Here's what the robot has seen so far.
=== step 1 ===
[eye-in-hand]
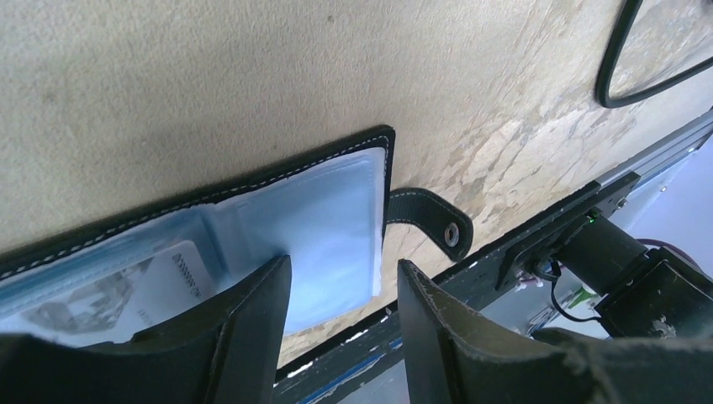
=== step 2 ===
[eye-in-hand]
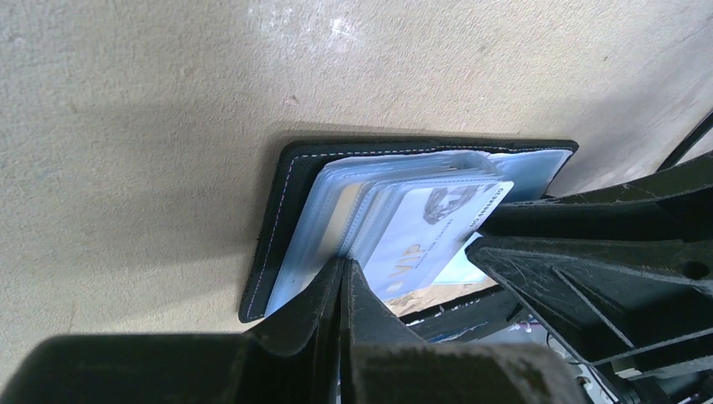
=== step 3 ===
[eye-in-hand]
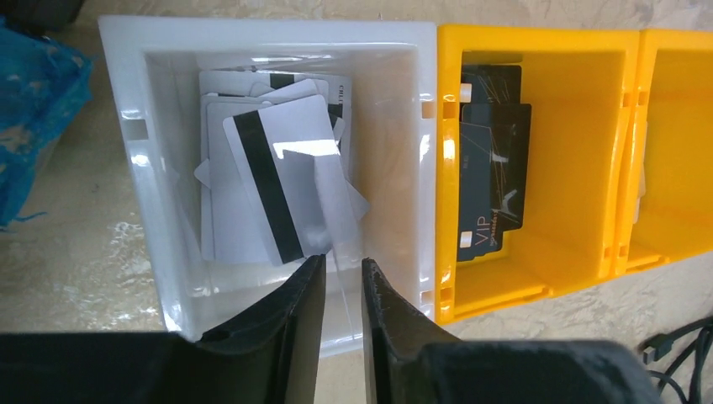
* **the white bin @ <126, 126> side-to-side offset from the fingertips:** 2.8 inches left.
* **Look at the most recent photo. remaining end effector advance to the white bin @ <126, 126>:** 0.7 inches.
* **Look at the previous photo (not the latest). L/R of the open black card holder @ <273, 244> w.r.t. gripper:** Left.
